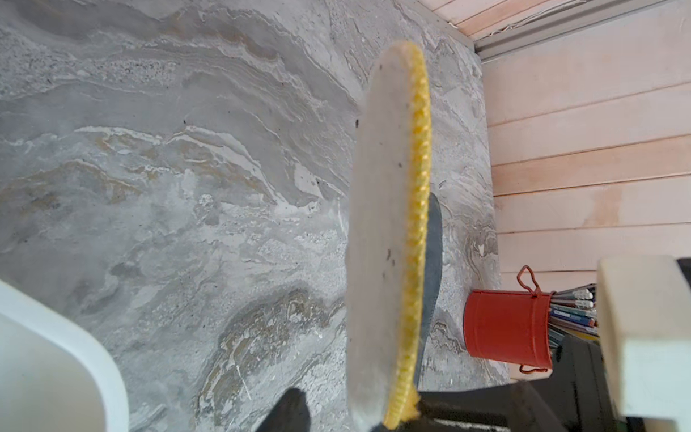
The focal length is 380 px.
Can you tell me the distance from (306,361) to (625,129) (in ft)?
1.820

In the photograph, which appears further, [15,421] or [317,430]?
[317,430]

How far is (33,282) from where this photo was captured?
0.212 m

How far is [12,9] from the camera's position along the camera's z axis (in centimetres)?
20.9

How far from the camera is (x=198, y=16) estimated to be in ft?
0.896

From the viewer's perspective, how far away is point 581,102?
0.556m

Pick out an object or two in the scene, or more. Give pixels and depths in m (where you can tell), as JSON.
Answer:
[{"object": "storage box", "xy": [53, 367], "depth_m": 0.179}, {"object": "held insole", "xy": [382, 249]}]

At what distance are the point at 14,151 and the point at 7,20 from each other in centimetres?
6.0

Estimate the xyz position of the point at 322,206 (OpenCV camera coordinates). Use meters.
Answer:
(-0.017, -0.008, 0.344)

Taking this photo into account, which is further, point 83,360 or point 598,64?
point 598,64

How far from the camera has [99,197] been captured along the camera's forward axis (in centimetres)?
23.1

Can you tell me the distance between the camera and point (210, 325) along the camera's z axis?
0.891ft

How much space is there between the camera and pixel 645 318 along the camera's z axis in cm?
8.5

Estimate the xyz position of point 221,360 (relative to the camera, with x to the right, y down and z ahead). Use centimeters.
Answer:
(-7.8, 8.8, 27.6)

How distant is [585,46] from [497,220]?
1.034 ft

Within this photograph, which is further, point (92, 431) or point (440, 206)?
point (440, 206)

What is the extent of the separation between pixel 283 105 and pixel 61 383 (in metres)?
0.211

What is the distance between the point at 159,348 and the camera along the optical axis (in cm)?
25.0
